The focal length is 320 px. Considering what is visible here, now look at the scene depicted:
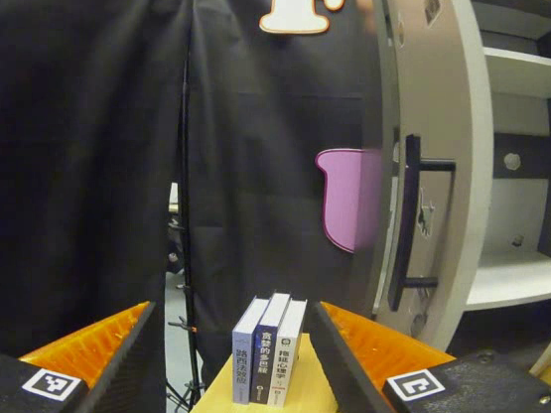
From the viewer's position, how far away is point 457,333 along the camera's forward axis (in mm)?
590

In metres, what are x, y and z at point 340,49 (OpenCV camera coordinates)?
(0.173, -0.436, 0.690)

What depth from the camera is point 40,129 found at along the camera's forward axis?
1.201 ft

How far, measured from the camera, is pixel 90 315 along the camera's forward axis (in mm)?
560

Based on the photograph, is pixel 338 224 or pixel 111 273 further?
pixel 338 224

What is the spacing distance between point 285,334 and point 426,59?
0.505 metres

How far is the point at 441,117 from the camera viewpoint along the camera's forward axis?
0.218 meters

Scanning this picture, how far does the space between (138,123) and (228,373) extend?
27.93 inches

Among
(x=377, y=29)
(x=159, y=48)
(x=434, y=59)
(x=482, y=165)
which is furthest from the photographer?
(x=159, y=48)

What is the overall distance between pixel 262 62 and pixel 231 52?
0.090 metres

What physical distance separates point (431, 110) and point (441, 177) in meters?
0.072

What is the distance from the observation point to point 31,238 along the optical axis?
38.9 centimetres

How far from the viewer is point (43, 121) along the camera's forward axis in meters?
0.368

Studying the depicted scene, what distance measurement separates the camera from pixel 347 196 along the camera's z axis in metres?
0.776

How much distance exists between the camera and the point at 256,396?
579mm

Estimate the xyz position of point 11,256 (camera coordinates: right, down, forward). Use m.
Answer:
(-0.389, 0.103, 0.351)

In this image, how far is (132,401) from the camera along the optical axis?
89 mm

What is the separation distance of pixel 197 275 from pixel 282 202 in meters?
0.333

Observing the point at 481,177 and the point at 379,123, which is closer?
the point at 481,177

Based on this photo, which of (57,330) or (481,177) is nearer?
(481,177)

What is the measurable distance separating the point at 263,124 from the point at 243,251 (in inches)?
15.01

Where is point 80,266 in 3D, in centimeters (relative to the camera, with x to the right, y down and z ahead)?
(-36.6, 14.4, 51.9)

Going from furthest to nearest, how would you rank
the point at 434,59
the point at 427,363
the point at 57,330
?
1. the point at 57,330
2. the point at 434,59
3. the point at 427,363
